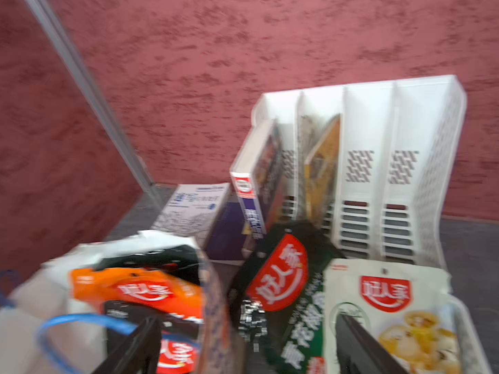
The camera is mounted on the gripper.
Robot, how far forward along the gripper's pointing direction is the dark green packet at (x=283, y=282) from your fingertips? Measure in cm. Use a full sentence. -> Along where the gripper points, the separation between its tips and the dark green packet at (x=283, y=282) is 16.8 cm.
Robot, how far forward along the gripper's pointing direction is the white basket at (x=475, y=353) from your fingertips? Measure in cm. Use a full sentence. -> Along where the gripper points, the separation between its tips and the white basket at (x=475, y=353) is 11.5 cm.
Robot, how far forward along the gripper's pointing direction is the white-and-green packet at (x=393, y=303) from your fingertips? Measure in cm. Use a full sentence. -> Along where the gripper points, the separation between its tips and the white-and-green packet at (x=393, y=303) is 15.9 cm.
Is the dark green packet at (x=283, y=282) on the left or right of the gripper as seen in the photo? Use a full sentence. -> Horizontally, the dark green packet at (x=283, y=282) is offset from the gripper to the right.
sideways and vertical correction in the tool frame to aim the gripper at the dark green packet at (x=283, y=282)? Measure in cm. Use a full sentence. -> In the tool frame, pointing the fingers straight at the dark green packet at (x=283, y=282) calls for a shift of 5.0 cm right and 14.4 cm down.
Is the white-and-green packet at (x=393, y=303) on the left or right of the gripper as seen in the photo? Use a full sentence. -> Compared with the jaws, the white-and-green packet at (x=393, y=303) is off to the right.
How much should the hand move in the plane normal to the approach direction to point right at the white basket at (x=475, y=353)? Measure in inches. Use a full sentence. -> To center the white basket at (x=475, y=353) on the tool axis, the gripper moves 11.2 in right and 7.9 in down.
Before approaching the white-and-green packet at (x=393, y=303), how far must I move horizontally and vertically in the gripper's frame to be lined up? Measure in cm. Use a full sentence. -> The sideways and vertical offset from the gripper's axis to the white-and-green packet at (x=393, y=303) is 19.9 cm right and 17.1 cm down.
